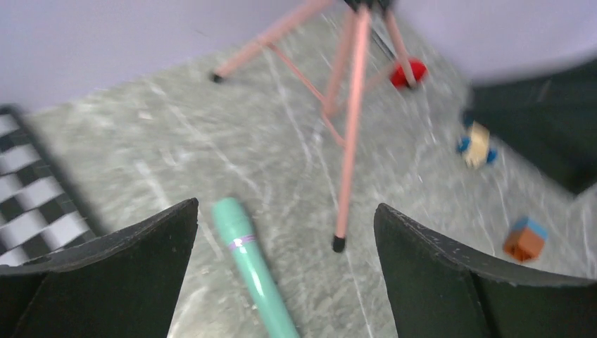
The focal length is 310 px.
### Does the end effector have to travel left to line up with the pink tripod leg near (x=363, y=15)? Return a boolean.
False

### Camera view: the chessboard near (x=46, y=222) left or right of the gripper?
Left

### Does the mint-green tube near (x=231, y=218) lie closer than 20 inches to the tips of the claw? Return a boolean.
True

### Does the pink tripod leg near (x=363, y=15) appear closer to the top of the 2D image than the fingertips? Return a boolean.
True

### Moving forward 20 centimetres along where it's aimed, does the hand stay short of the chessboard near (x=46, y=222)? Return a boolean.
False

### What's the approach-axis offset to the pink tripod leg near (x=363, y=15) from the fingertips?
Roughly 24.4 centimetres

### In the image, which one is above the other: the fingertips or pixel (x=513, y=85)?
Pixel (x=513, y=85)

